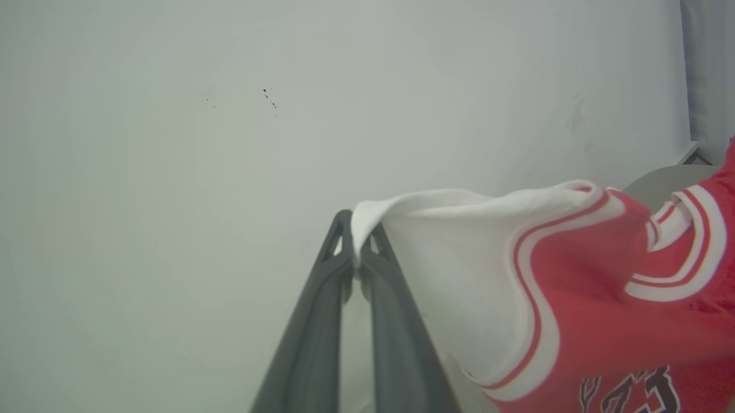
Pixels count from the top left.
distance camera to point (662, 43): 649 millimeters
